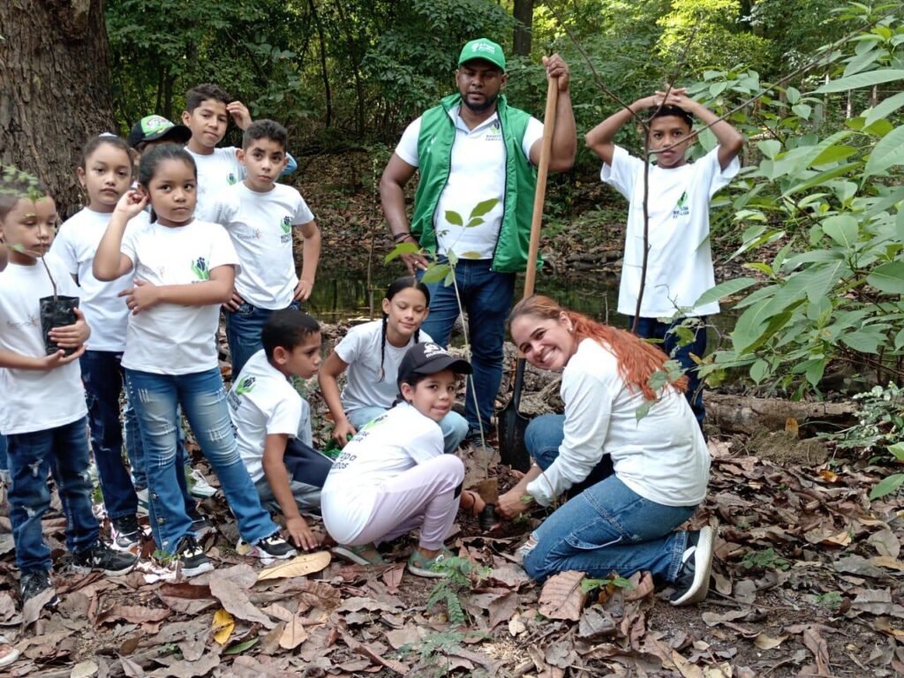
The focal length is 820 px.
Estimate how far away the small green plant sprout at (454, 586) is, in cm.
294.3
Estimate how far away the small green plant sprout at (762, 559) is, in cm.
320.9
